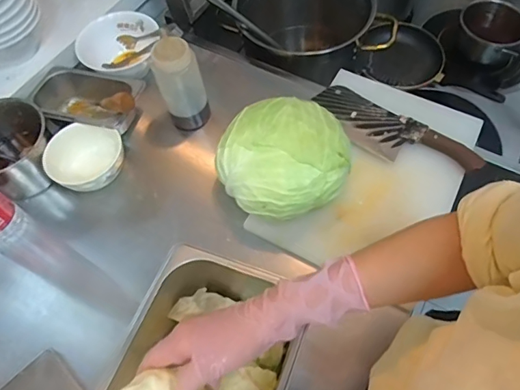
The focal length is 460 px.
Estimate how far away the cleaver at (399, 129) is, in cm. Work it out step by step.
Edge pixels: (314, 96), (469, 172)
Real span ≈ 27.7 cm
Span in the image = √((469 − 314)² + (172 − 96)²) = 173 px
Depth = focal length × real span / span in the image = 460 × 27.7 / 173 = 73.7 cm
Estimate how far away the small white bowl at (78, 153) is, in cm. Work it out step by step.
Edge pixels: (41, 159), (124, 159)
Real span ≈ 12.5 cm
Span in the image = 124 − 41 = 83 px
Depth = focal length × real span / span in the image = 460 × 12.5 / 83 = 69.3 cm
